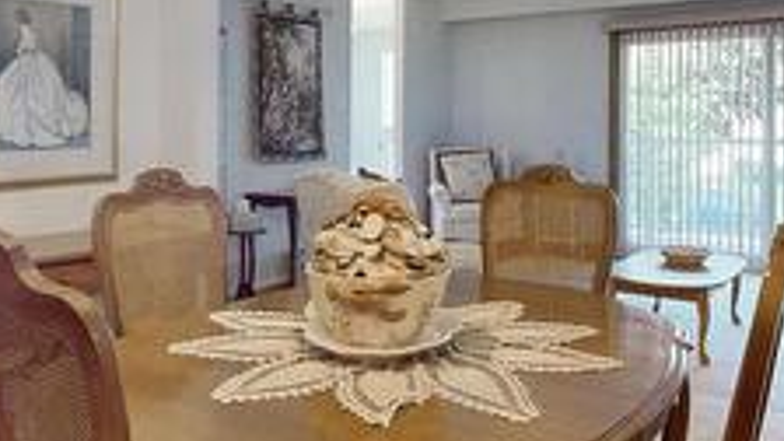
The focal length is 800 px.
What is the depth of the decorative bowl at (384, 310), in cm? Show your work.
Opposite edges: (304, 309), (441, 308)
Real size ≈ 24.9 cm
Size in pixels = √((441 - 304)² + (309 - 308)²) = 137 px
Distance = focal length · real size / size in pixels = 800 · 24.9 / 137 = 145.4 cm
